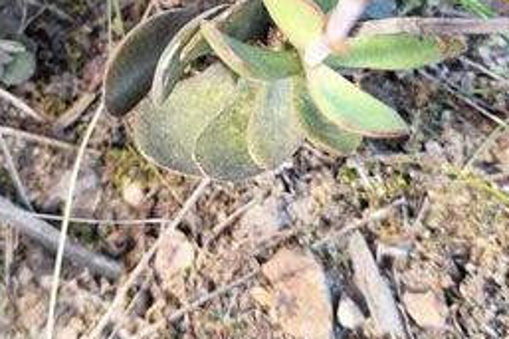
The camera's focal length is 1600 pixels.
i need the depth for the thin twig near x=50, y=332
about 50.8 cm
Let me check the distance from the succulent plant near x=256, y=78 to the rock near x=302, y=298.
about 7.6 cm
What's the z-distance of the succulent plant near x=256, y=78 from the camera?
about 48.1 cm
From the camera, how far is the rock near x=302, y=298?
about 50.5 cm
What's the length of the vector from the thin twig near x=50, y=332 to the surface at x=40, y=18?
about 11.7 cm
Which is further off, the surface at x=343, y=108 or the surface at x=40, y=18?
the surface at x=40, y=18
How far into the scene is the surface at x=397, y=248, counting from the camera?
about 51.6 cm
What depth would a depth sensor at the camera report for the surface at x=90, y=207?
about 53.5 cm
